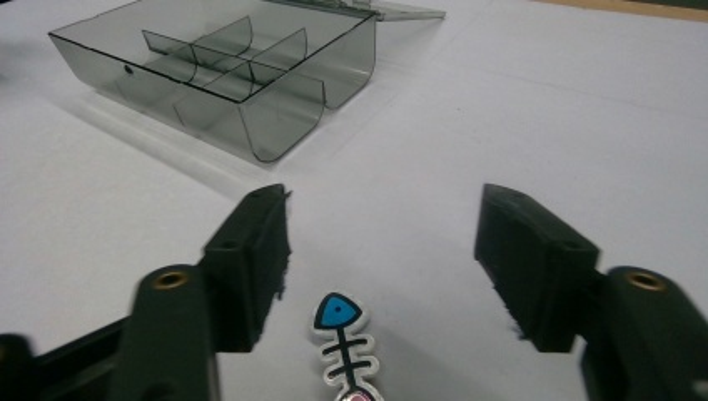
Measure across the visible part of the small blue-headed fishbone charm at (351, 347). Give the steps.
True span: about 1.9 cm
Opposite edges: (321, 353), (373, 343)
Apparent span = sqrt((373 - 321)^2 + (353 - 343)^2) = 53 px
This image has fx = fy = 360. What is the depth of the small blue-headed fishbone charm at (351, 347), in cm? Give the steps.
Distance from the camera = focal length * true span / apparent span = 360 * 1.9 / 53 = 12.9 cm
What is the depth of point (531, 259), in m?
0.08
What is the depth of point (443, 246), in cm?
15.8
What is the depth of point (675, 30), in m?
0.28
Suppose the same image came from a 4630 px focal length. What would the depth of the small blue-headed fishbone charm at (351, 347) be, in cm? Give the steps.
Distance from the camera = focal length * true span / apparent span = 4630 * 1.9 / 53 = 166.0 cm
